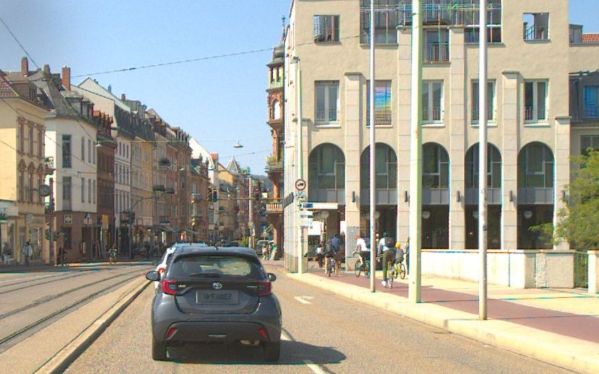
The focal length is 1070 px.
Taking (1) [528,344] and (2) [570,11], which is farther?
(2) [570,11]

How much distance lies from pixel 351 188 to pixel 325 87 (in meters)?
5.57

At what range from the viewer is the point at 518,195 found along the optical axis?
197 feet

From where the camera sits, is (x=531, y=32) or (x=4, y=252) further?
(x=4, y=252)

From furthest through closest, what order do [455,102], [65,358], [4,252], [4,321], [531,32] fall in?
1. [4,252]
2. [531,32]
3. [455,102]
4. [4,321]
5. [65,358]

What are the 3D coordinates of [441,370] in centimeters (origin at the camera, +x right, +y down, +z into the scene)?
(180, 222, 1366)

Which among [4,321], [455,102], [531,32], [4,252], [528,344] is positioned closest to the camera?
[528,344]

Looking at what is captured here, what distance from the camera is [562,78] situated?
6029 centimetres

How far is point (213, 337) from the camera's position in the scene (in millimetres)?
13707

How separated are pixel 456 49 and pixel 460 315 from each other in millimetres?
39956

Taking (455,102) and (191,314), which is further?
(455,102)

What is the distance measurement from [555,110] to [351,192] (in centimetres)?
1185

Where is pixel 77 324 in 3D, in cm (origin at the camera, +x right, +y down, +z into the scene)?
(-409, 241, 1938)

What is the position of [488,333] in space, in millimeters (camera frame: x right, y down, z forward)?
(3117, 2331, 18000)

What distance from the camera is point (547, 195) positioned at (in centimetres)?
6021

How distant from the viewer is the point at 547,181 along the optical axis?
6037cm

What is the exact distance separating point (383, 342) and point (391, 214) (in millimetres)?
48038

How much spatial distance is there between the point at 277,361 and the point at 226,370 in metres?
0.91

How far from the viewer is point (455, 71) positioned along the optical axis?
2361 inches

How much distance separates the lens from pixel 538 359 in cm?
1535

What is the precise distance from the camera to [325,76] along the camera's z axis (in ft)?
196

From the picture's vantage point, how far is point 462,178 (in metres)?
59.7

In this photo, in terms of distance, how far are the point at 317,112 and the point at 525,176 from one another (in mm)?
13086
